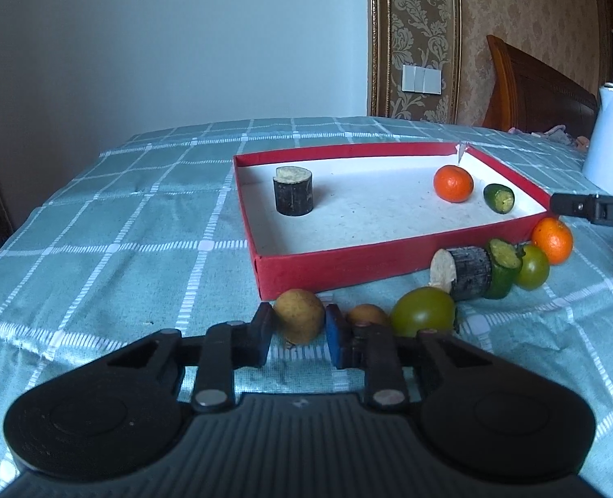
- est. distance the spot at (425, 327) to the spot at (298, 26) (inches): 34.6
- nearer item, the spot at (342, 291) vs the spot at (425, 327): spot at (425, 327)
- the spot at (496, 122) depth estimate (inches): 39.5
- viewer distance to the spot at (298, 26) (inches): 27.5
